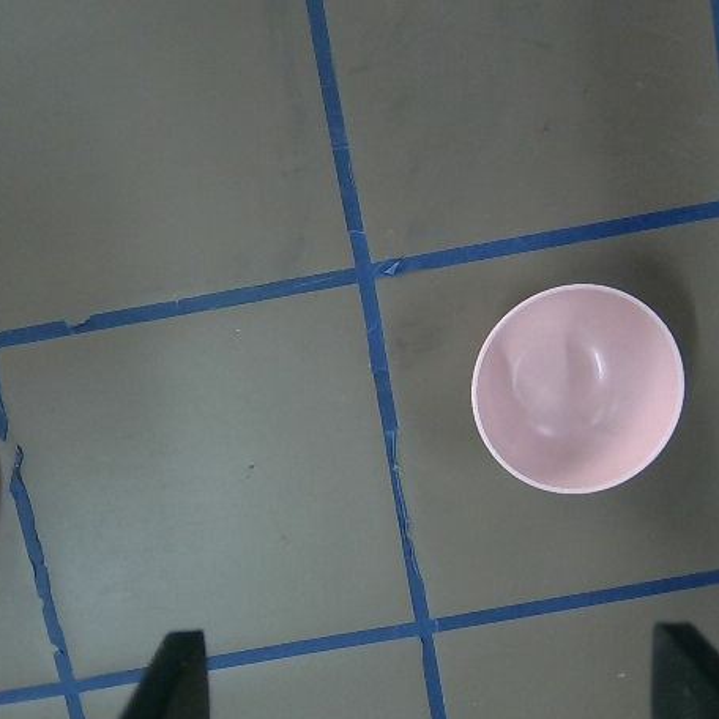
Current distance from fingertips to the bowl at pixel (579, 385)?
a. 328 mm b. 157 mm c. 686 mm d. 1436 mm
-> a. 328 mm
